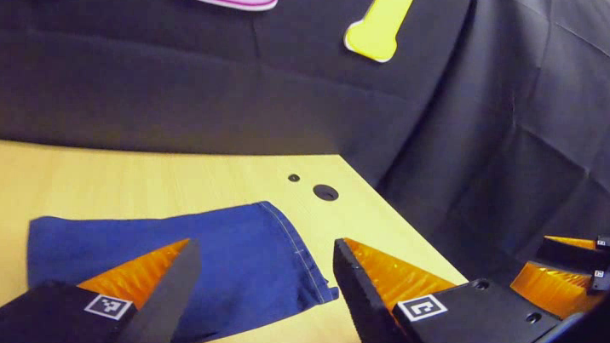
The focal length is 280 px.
checking depth order, pixel (465, 94) or pixel (415, 205) nearer the camera? Use a full sentence.
=> Of pixel (465, 94) and pixel (415, 205), nearest the camera position is pixel (465, 94).
Checking: how far is pixel (287, 77) from my camera right now? A rough figure will do. Tell me briefly.
=> Looking through the camera, pixel (287, 77) is about 41 cm away.
Which is the closer of the two, pixel (205, 102) or pixel (316, 0)? Use a full sentence.
=> When pixel (205, 102) and pixel (316, 0) are compared by distance to the camera, the closer is pixel (316, 0).
Less than 10 cm between the lens and pixel (74, 25)? True or false?
=> false
How far from the camera would you say pixel (241, 81) is? A rough figure will do. Tell me briefly.
=> The depth of pixel (241, 81) is 38 cm.
